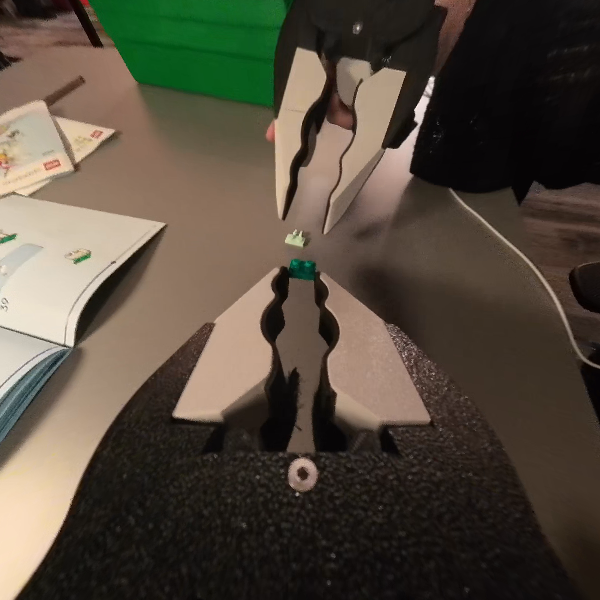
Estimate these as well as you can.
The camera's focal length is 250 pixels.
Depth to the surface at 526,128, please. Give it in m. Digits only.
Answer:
0.211
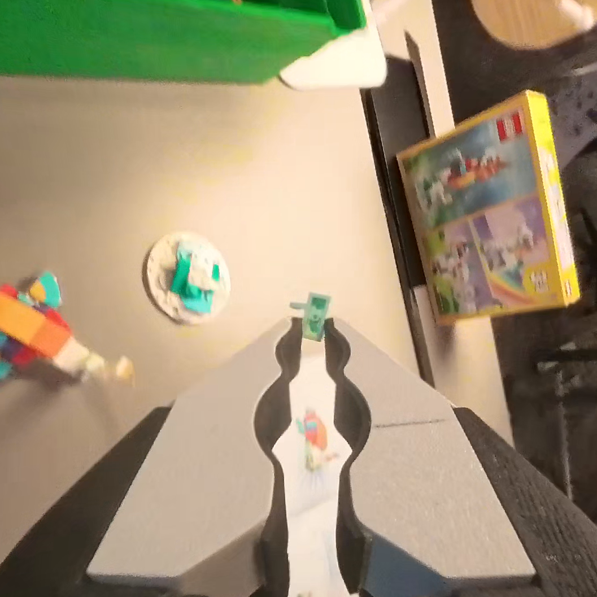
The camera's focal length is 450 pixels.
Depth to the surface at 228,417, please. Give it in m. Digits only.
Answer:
0.091
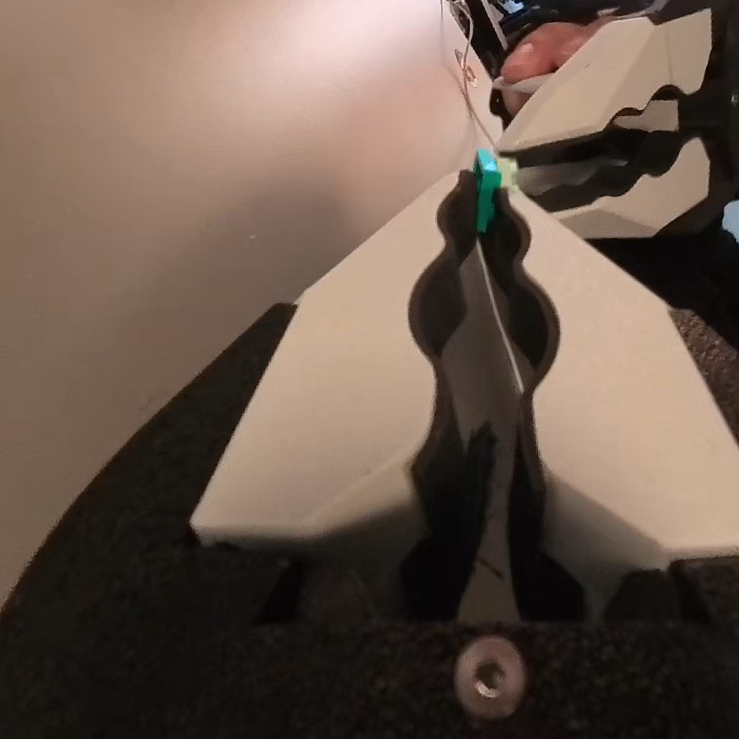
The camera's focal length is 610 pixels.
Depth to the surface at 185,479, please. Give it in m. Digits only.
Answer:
0.078
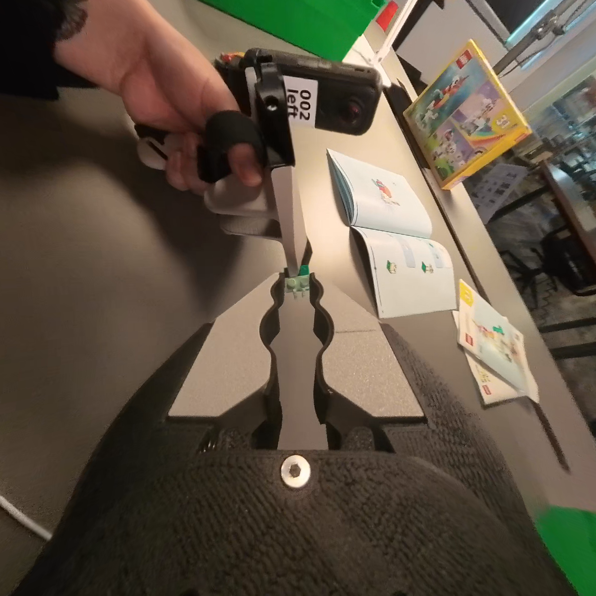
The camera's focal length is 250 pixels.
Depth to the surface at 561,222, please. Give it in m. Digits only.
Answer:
4.232
